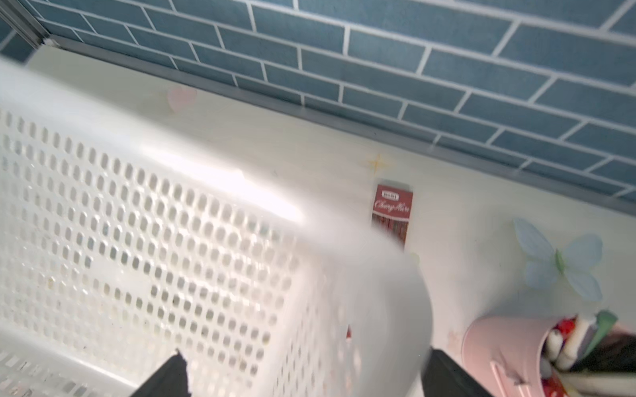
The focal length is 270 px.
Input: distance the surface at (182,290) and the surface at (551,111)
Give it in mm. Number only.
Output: 416
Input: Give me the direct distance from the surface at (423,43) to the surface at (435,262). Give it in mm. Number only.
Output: 244
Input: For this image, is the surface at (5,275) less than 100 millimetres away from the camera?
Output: No
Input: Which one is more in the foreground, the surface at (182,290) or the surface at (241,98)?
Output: surface at (182,290)
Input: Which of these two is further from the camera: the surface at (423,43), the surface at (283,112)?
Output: surface at (283,112)
